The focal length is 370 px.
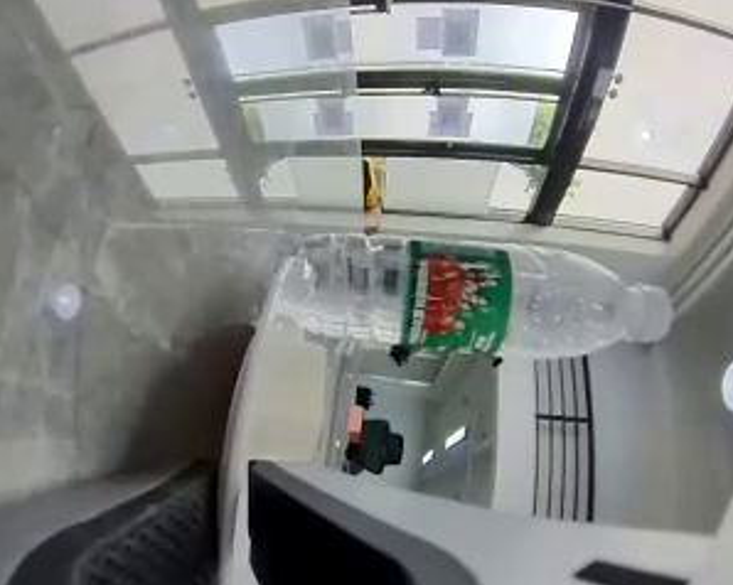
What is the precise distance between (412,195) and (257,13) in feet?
14.97

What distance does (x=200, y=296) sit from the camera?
10.6cm

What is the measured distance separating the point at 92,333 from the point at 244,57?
0.387 ft

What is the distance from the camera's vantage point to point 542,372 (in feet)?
16.74

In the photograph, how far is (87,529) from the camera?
2.01 inches

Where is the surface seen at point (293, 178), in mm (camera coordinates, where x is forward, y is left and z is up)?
(198, 38, 63)

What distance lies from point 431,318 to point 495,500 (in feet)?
16.28

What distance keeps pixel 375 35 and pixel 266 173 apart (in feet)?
11.88

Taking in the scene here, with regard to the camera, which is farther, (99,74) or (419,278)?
(419,278)

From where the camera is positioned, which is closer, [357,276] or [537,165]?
[357,276]

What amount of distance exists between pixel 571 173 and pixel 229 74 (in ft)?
15.47

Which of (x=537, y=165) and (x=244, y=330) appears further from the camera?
(x=537, y=165)

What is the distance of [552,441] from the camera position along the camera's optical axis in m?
4.64

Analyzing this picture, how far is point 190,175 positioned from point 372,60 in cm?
377.5

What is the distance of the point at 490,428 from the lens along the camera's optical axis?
4799mm

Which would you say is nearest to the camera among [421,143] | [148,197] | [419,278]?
[148,197]

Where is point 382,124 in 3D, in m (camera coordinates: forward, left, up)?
(3.772, -0.232, 1.731)

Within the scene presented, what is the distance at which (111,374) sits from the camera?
68 millimetres

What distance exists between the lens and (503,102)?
350.8 cm

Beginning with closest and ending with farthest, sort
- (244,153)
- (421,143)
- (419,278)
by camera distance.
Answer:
(244,153) < (419,278) < (421,143)

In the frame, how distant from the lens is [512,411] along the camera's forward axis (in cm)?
480.8

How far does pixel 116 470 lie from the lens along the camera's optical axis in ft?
0.24

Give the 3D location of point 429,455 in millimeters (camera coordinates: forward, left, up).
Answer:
(5932, -1084, -2568)
